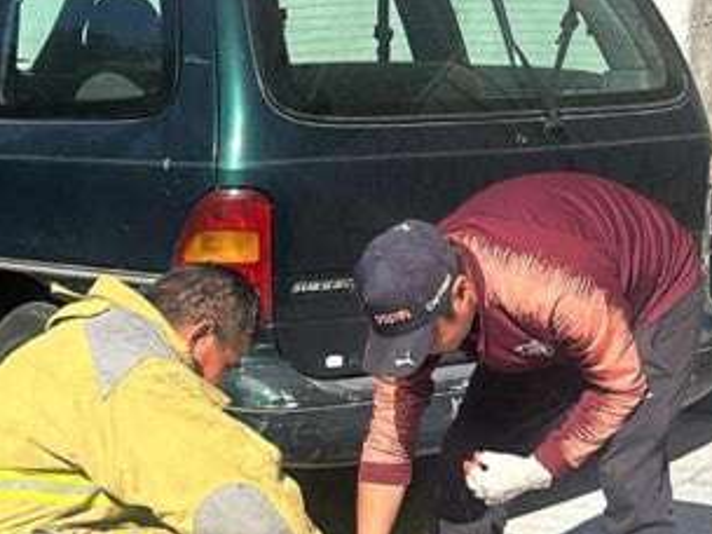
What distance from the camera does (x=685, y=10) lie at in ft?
24.0

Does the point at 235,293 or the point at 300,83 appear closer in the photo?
the point at 235,293

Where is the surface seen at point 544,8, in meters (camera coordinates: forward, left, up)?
(5.78, -0.57, 0.78)

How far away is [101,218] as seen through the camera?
514cm

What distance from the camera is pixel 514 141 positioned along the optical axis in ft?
17.5

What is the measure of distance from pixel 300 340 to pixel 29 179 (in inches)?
38.5

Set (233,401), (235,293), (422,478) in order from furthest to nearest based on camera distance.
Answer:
(422,478), (233,401), (235,293)

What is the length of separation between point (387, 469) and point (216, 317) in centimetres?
62

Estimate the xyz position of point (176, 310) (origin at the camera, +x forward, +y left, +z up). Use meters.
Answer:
(3.77, 0.36, -0.09)

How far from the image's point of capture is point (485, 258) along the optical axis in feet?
12.5

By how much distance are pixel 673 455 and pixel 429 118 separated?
1992 millimetres

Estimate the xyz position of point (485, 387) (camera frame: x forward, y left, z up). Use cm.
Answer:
(432, -30, -27)

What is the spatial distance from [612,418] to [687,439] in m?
3.07

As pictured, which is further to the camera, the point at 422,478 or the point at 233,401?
the point at 422,478

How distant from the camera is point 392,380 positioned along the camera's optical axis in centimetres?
393

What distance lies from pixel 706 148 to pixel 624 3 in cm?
52

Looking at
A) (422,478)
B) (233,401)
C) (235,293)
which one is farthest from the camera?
(422,478)

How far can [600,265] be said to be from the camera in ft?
12.8

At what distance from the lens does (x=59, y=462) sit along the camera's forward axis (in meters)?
3.68

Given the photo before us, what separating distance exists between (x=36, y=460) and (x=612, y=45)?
2832 millimetres

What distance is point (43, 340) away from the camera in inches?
149

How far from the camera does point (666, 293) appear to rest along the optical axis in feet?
13.8

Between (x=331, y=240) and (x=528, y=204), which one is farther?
(x=331, y=240)
